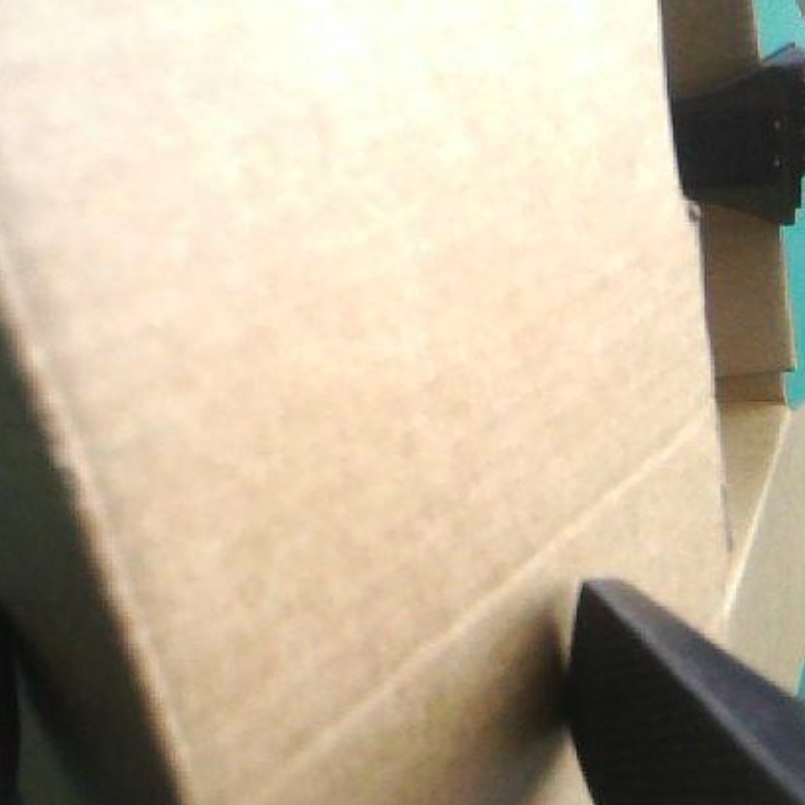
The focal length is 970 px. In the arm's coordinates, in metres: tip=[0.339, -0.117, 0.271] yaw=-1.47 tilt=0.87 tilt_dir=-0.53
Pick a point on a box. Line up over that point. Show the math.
Box: pixel (270, 311)
Spot straight below the gripper: (294, 661)
Error right in the picture ≈ -0.022 m
Error up in the picture ≈ 0.031 m
Picture right, in the arm's axes = (cos(yaw), sin(yaw)) = (cos(-1.47), sin(-1.47)) = (0.101, -0.995)
Picture up, in the arm's axes = (-sin(yaw), cos(yaw)) = (0.995, 0.101)
Move = error right × picture right + error up × picture up = -0.022 × (0.101, -0.995) + 0.031 × (0.995, 0.101) = (0.029, 0.025) m
Goal = tip + move = (0.339, -0.117) + (0.029, 0.025) = (0.368, -0.092) m
Distance to move = √(0.029² + 0.025²) = 0.038 m
Lined up before moving (within 0.02 m)? 0.038 ≥ 0.02, so no
